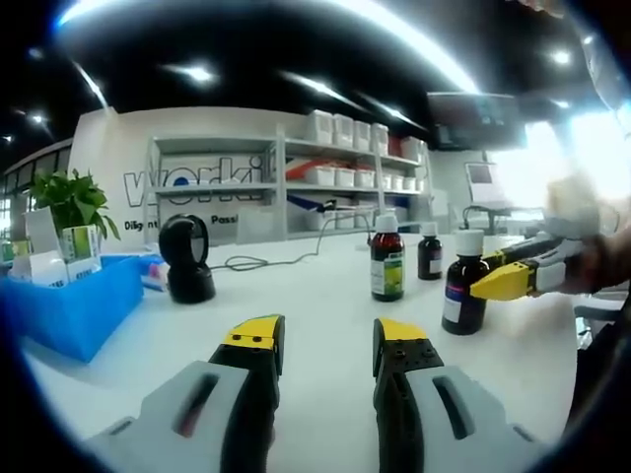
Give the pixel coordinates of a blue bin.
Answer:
(70, 307)

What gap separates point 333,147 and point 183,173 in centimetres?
168.3

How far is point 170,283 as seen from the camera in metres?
0.25

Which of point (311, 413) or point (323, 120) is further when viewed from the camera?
point (323, 120)

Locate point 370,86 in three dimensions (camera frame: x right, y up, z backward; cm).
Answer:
(67.8, 205.1, -232.6)

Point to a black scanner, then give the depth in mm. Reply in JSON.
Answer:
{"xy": [185, 258], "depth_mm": 262}

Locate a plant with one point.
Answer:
(70, 202)

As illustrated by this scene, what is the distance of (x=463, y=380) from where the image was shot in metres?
0.05

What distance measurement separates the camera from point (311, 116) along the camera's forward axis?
2135mm

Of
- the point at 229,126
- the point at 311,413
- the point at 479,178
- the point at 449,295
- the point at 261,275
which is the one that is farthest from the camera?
the point at 229,126

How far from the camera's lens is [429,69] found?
5.904 feet

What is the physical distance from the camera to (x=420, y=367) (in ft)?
0.21

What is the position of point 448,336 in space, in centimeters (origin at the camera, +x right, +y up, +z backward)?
(12.5, -10.1, -16.0)

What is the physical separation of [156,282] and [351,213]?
227.9 cm

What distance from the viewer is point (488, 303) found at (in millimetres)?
200

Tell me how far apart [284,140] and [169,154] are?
132.9 cm

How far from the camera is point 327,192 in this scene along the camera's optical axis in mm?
2400

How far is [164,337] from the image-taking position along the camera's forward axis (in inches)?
6.42

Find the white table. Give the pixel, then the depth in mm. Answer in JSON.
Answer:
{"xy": [296, 297], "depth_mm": 308}

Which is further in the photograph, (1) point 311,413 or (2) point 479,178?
(2) point 479,178

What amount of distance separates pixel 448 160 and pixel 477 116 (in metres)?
2.69
